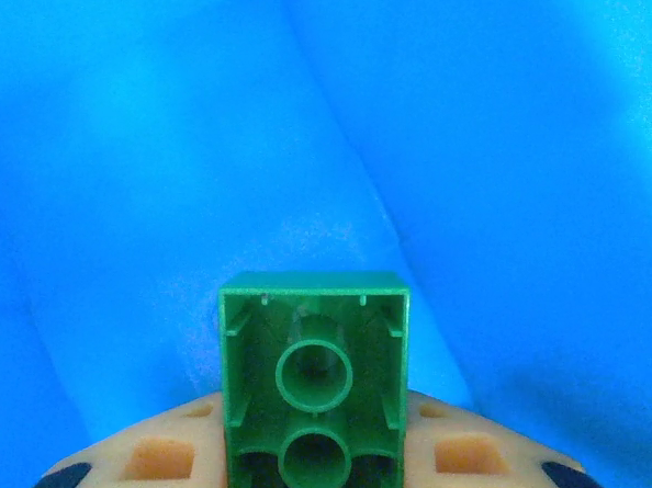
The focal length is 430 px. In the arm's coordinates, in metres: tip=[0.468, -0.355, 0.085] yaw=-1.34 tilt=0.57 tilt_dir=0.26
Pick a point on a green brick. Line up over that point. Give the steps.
Green brick: at (314, 356)
Where the gripper would land: (312, 419)
Error right in the picture: about 0.000 m
Error up in the picture: about 0.014 m
Picture right, in the arm's axes = (cos(yaw), sin(yaw)) = (cos(-1.34), sin(-1.34)) = (0.229, -0.973)
Picture up, in the arm's axes = (-sin(yaw), cos(yaw)) = (0.973, 0.229)
Move = error right * picture right + error up * picture up = 0.000 * (0.229, -0.973) + 0.014 * (0.973, 0.229) = (0.014, 0.003) m
Goal = tip + move = (0.468, -0.355) + (0.014, 0.003) = (0.482, -0.352) m
Distance to move = sqrt(0.014^2 + 0.003^2) = 0.014 m
Lined up already (within 0.02 m)? 0.014 < 0.02, so yes
